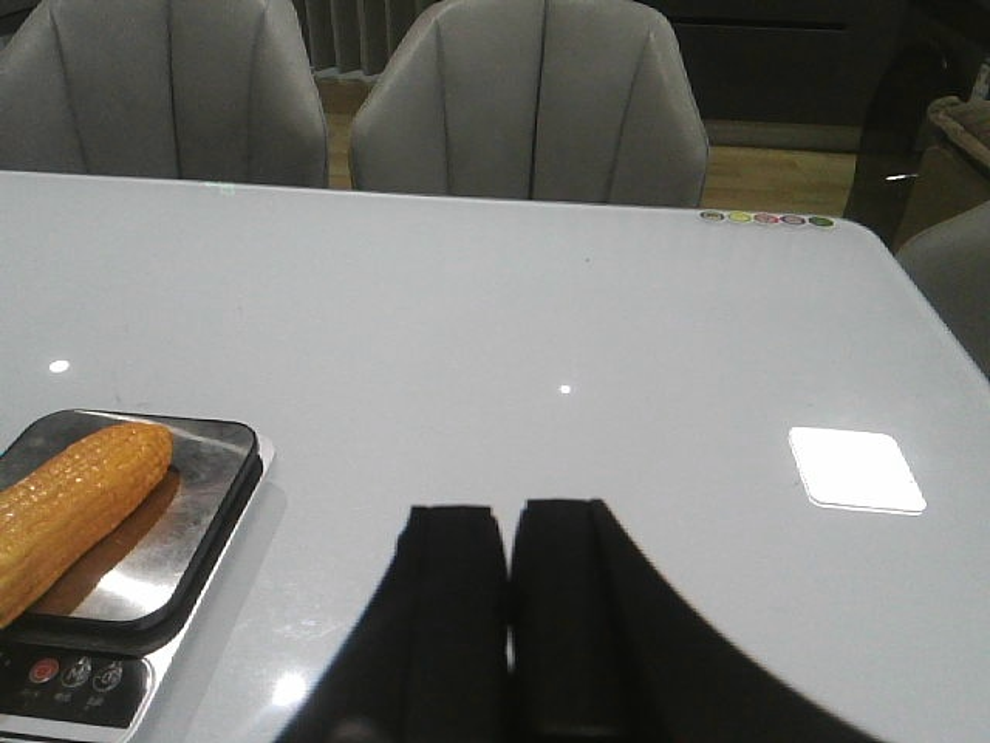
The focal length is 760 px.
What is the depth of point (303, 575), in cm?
40.5
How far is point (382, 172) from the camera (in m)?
1.032
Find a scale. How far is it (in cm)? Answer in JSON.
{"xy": [87, 657], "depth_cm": 33.9}
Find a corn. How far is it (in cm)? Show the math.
Location: (87, 488)
Edges: (33, 473), (97, 542)
Apparent size = √((97 − 33)² + (542 − 473)²) = 94 px
Actual size ≈ 4.3 cm
Distance from the camera = focal length × actual size / apparent size = 760 × 4.3 / 94 = 34.8 cm
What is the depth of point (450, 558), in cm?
10.8
